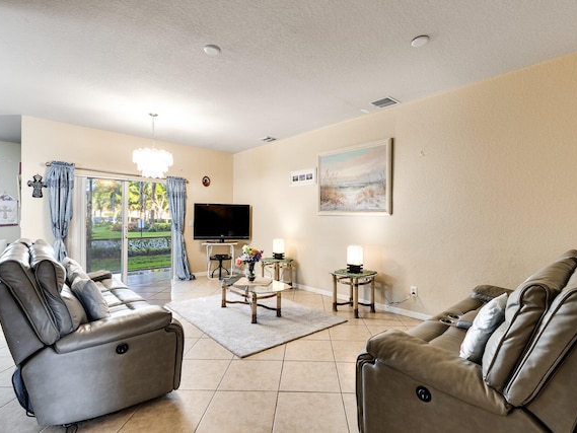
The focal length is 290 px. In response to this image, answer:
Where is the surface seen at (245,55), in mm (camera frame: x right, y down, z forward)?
(-384, -1470, 2631)

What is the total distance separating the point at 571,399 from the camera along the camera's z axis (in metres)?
1.02

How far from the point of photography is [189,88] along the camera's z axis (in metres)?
3.33

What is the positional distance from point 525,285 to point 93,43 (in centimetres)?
343

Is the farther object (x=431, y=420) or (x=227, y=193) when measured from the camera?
(x=227, y=193)

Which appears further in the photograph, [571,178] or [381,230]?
[381,230]

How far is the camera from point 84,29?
7.59 feet

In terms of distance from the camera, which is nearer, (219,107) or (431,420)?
(431,420)

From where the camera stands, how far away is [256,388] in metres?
2.19

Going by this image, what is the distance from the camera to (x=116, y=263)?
5.42 meters

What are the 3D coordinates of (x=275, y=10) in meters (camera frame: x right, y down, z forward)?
(-0.09, -1.47, 2.06)

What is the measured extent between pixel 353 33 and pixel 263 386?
2.86 metres

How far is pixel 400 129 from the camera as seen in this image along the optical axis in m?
3.74

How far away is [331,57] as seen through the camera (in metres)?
2.63

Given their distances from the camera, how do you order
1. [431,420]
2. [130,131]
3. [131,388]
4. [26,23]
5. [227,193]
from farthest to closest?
1. [227,193]
2. [130,131]
3. [26,23]
4. [131,388]
5. [431,420]

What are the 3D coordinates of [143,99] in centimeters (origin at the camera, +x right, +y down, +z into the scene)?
(-182, -147, 368)

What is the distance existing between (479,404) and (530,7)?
2.52 m

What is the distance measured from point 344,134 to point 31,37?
11.8ft

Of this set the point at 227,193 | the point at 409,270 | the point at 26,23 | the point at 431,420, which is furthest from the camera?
the point at 227,193

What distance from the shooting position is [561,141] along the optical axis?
2.57 meters

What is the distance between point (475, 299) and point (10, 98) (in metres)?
5.82

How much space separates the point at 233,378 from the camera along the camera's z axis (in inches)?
91.5

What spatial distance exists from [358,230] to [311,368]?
2.25 metres
